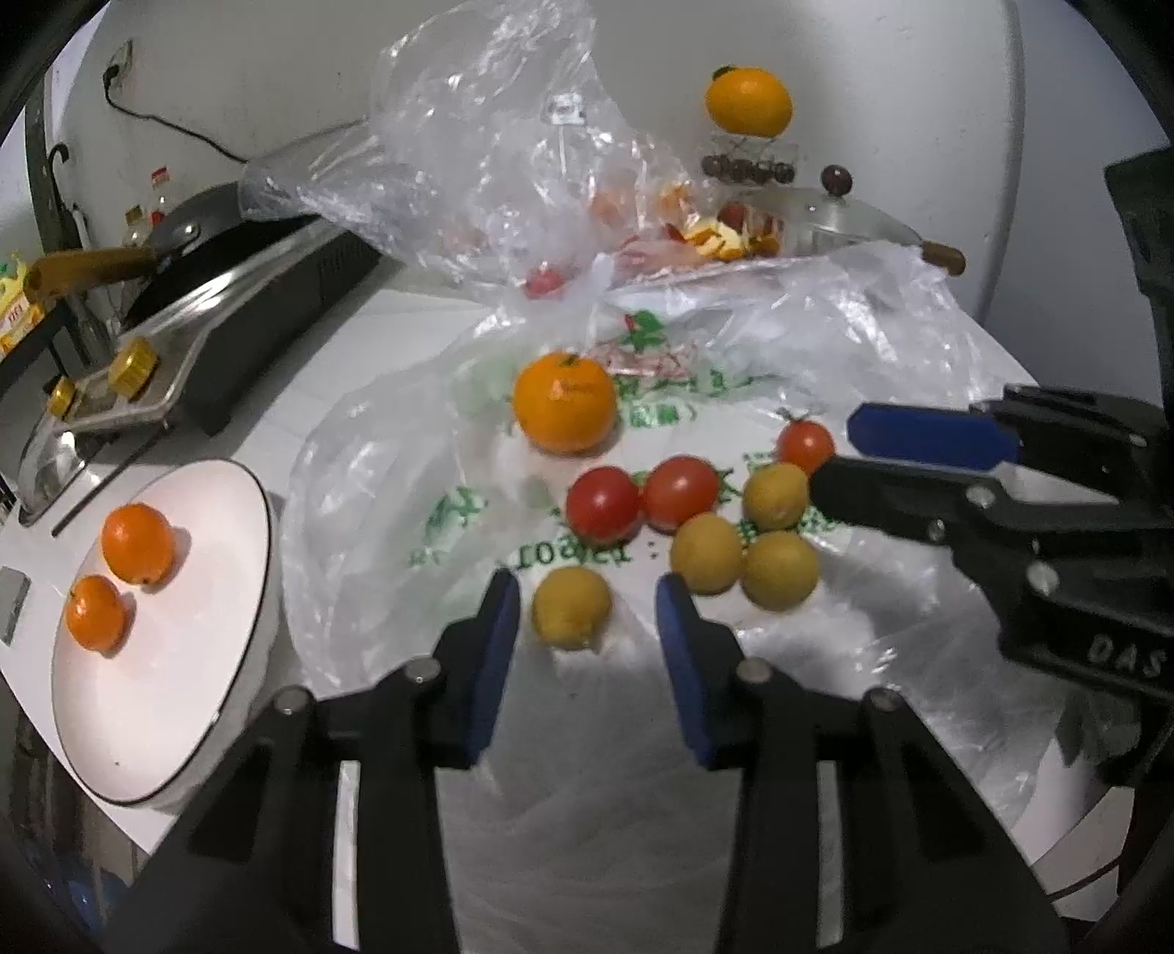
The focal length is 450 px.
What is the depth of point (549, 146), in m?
0.26
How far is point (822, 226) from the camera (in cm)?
26.0
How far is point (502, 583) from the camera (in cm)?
11.2
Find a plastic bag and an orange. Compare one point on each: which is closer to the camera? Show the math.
Plastic bag: pixel (588, 836), depth: about 9.4 cm
Orange: pixel (564, 398), depth: about 17.6 cm
Depths: 9.4 < 17.6
Closer: plastic bag
